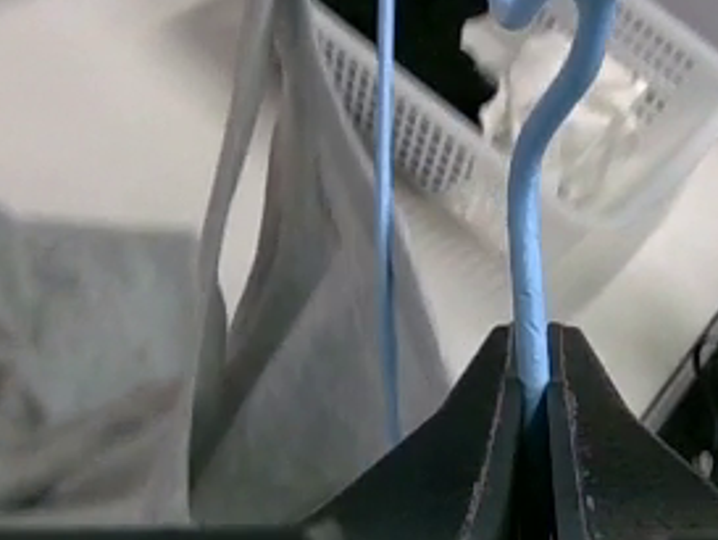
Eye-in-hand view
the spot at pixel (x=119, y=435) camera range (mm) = 561
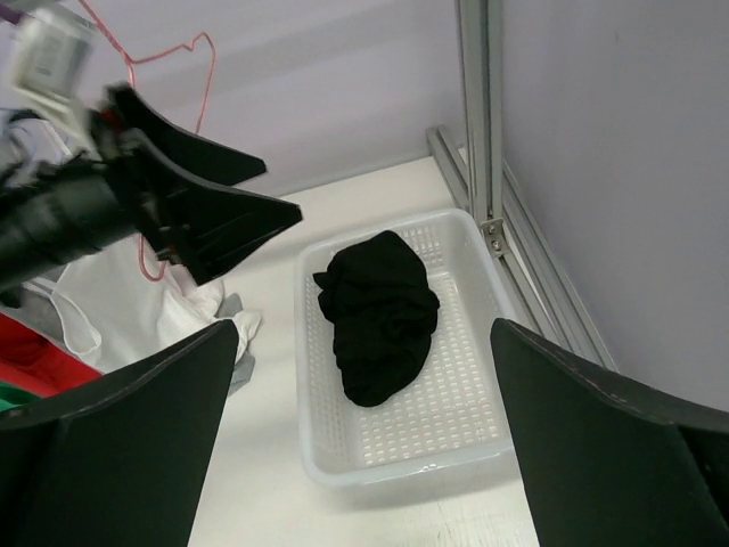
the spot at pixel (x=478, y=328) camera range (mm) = 613
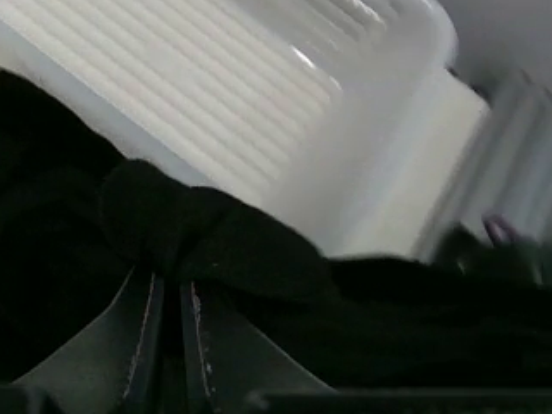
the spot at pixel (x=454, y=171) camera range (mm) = 637
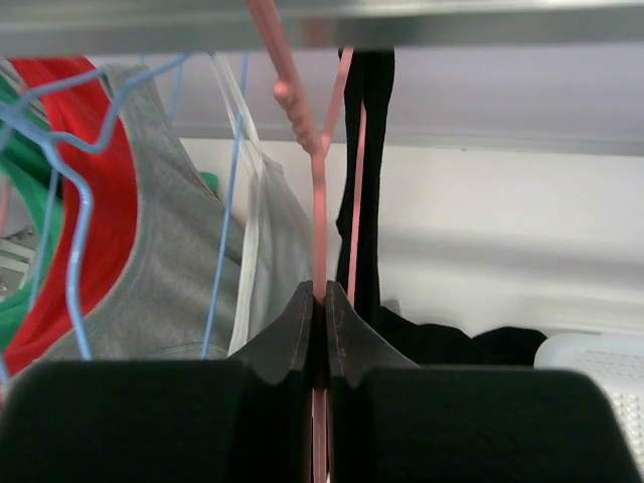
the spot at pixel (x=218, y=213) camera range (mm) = 368
